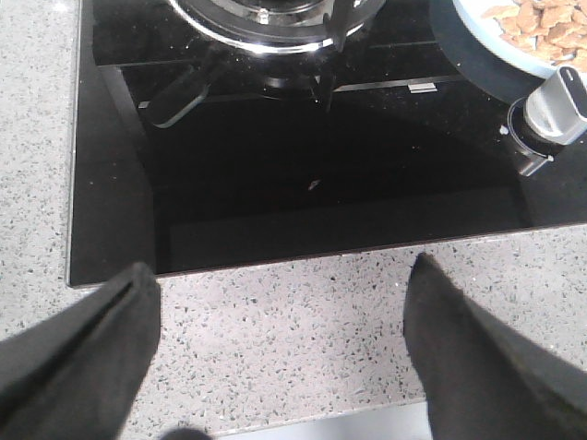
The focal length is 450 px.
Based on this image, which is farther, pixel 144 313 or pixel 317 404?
pixel 317 404

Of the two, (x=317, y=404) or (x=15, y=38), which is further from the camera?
(x=15, y=38)

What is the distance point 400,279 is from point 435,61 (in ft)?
0.565

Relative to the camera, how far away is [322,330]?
257 millimetres

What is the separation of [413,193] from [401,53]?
117mm

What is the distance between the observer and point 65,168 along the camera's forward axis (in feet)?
0.936

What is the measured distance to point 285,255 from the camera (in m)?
0.270

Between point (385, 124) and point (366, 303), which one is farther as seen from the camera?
point (385, 124)

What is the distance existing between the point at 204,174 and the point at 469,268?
6.83 inches

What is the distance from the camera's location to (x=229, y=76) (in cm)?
31.9

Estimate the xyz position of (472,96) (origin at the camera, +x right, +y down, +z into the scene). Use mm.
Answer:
(129, -89, 324)

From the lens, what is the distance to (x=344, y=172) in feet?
0.964

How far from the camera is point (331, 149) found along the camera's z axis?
0.300m

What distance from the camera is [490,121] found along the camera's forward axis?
12.45 inches

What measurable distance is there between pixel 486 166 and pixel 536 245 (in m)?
0.059

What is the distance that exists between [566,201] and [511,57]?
10.7 cm

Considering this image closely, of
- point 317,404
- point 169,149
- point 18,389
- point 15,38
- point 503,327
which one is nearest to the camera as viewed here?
point 18,389

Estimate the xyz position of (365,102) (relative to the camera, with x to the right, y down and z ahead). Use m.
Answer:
(0.051, -0.083, 0.317)

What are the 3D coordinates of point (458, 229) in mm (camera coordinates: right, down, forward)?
(102, 6, 283)

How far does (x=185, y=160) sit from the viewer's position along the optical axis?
29.1 cm

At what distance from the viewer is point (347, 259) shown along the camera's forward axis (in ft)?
0.898

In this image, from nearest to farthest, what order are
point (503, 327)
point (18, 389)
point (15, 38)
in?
point (18, 389), point (503, 327), point (15, 38)

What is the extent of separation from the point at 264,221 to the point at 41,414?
21.3 centimetres
